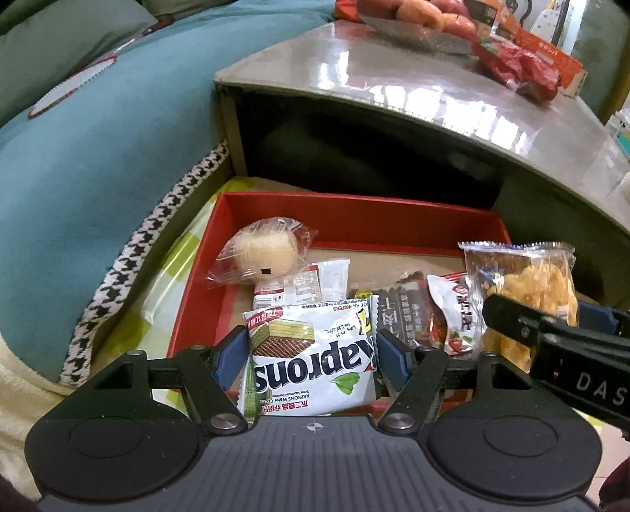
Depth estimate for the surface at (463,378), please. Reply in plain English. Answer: Looking through the camera, the surface at (463,378) is about 9 centimeters away.
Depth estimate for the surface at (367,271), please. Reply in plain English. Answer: Looking through the camera, the surface at (367,271) is about 30 centimeters away.
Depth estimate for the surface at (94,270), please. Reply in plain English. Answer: Looking through the camera, the surface at (94,270) is about 19 centimeters away.
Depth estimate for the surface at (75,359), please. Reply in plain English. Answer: Looking through the camera, the surface at (75,359) is about 17 centimeters away.
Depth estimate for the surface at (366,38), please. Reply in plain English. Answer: Looking through the camera, the surface at (366,38) is about 38 centimeters away.
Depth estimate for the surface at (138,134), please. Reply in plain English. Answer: Looking through the camera, the surface at (138,134) is about 22 centimeters away.
